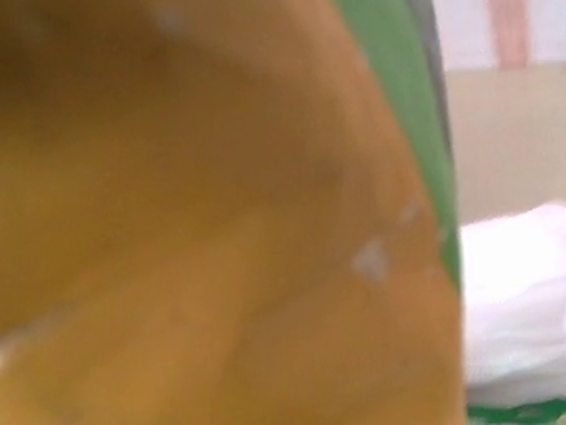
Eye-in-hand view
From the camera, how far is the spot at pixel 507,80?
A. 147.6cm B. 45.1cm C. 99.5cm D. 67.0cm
D.
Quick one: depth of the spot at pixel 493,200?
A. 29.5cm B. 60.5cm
B.
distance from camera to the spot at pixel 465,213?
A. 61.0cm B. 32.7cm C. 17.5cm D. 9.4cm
A.
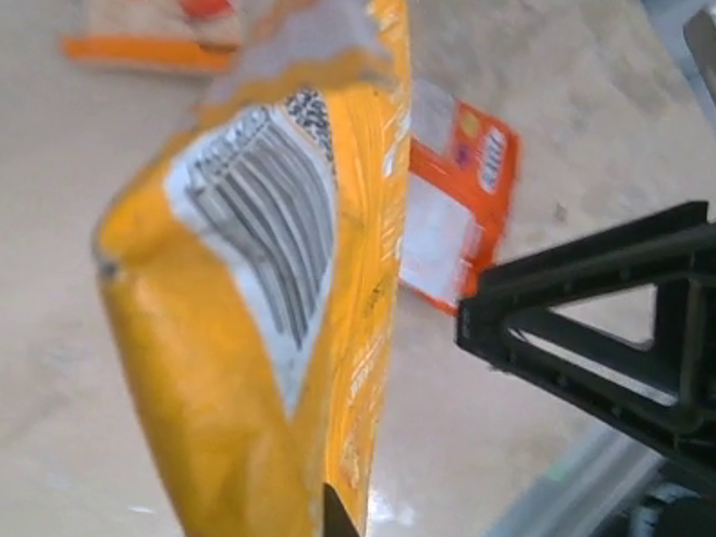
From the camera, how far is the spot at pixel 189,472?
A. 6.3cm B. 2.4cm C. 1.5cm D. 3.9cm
A.
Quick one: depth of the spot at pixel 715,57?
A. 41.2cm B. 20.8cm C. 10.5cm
B.
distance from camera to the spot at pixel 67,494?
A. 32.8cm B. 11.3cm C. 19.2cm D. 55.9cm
A.
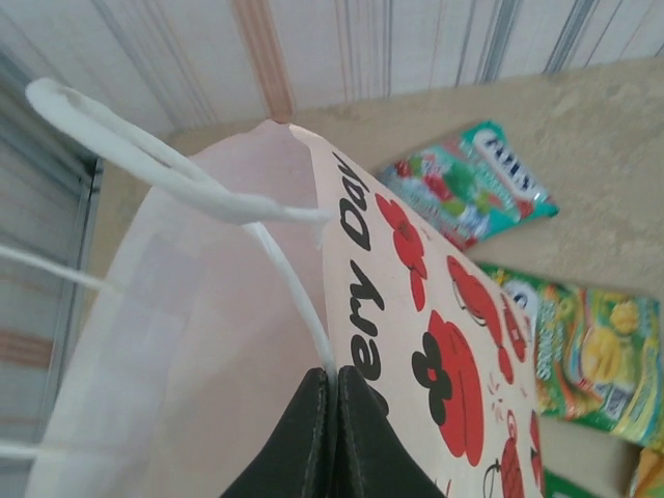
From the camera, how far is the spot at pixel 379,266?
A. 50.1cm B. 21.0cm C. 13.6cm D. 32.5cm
C.
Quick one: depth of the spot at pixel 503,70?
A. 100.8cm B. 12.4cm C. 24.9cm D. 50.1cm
D.
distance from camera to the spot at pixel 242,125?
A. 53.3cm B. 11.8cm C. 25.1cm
A.
